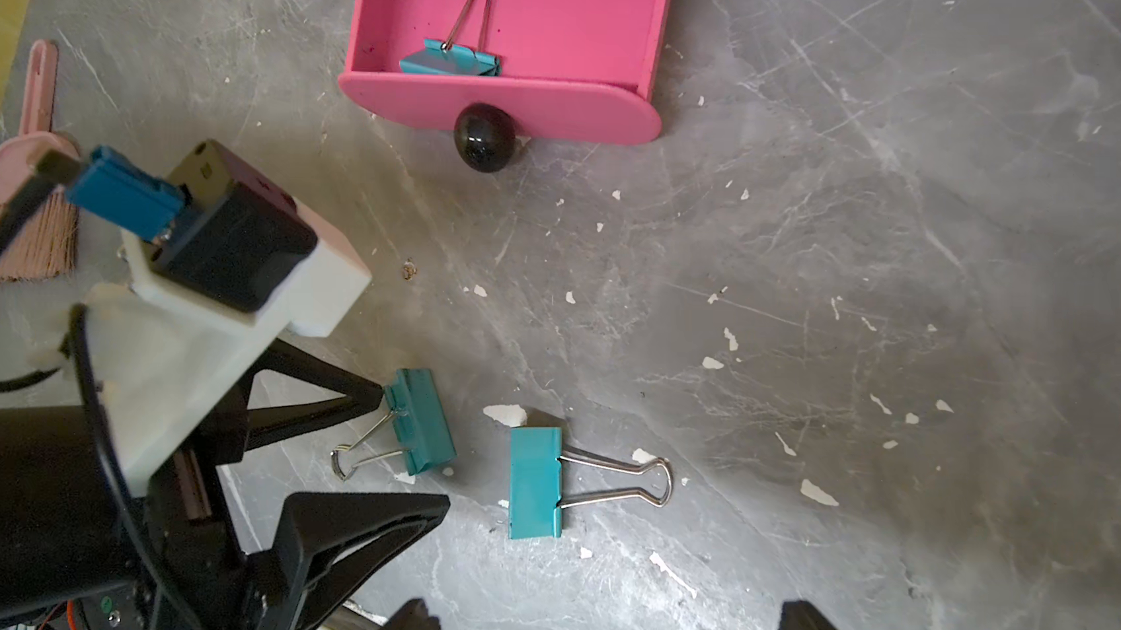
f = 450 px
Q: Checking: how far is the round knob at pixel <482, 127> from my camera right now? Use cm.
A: It's 22.2 cm away.
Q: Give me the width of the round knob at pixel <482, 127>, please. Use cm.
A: Around 3.1 cm, I'd say.
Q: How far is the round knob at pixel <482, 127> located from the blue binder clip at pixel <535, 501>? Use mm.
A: Just about 176 mm.
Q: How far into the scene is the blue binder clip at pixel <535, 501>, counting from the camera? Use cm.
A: Depth: 22.1 cm.
